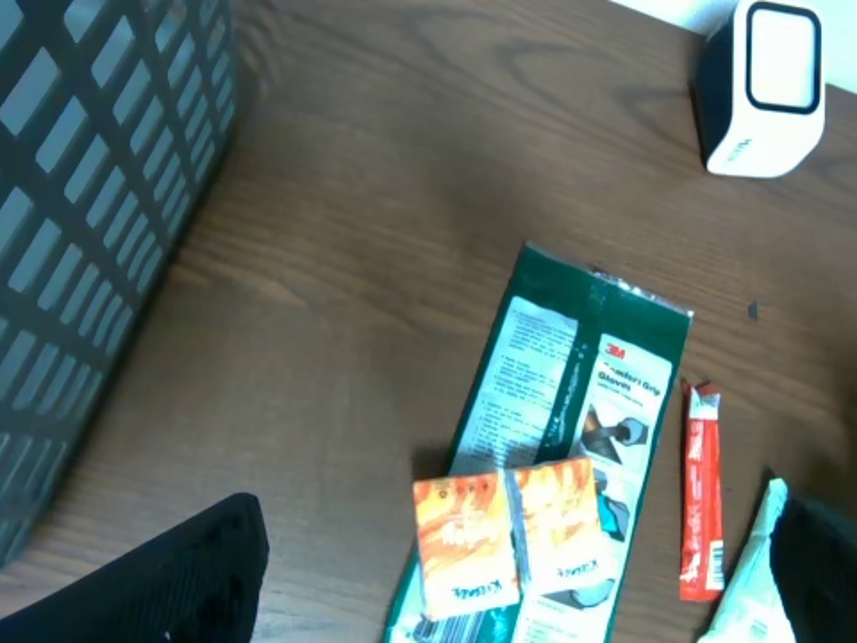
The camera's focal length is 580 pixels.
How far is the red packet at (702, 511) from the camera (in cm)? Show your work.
True span ≈ 14.9 cm
Opposite edges: (702, 384), (702, 601)
Apparent span = 601 - 384 = 217 px
Depth = focal length · true span / apparent span = 580 · 14.9 / 217 = 39.8 cm
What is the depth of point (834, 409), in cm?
46.9
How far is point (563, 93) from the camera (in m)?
0.49
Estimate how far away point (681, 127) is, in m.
0.51
